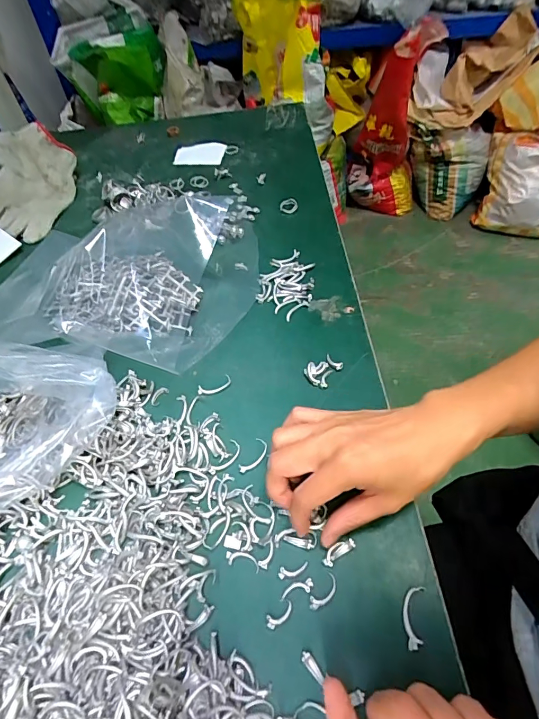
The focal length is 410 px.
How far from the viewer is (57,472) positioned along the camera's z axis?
1.065 feet

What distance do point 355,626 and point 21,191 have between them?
0.628 meters

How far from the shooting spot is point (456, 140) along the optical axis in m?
1.557

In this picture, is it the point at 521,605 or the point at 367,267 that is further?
the point at 367,267

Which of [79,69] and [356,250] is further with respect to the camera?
[356,250]

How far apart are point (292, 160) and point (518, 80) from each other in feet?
4.411

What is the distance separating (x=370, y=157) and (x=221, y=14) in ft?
2.270

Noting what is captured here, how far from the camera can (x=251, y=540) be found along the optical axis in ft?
0.953

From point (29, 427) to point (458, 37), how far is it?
193.7 centimetres

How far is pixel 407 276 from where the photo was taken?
4.893 feet

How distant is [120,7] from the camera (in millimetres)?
1290

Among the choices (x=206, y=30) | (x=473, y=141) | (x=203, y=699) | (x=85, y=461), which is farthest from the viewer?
(x=473, y=141)

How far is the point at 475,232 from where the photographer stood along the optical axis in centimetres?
164.0

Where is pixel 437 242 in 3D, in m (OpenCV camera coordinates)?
(0.655, -0.455, 1.597)

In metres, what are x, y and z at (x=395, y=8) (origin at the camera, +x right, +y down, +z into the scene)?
(0.436, -1.217, 1.423)

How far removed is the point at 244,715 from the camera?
0.235m

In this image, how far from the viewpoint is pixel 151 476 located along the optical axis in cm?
31.8

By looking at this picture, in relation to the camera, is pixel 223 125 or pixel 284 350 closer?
pixel 284 350

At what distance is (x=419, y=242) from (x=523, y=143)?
0.465 meters

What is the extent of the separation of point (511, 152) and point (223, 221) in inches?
56.75

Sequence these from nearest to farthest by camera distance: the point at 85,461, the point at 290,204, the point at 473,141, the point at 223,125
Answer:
the point at 85,461, the point at 290,204, the point at 223,125, the point at 473,141

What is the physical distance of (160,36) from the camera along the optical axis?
1.256 meters

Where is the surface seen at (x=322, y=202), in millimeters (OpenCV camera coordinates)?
(68, -201, 526)
